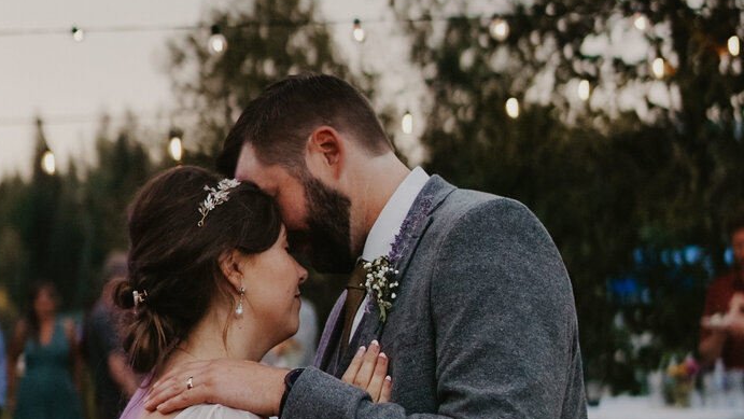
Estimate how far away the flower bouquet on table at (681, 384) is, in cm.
516.8
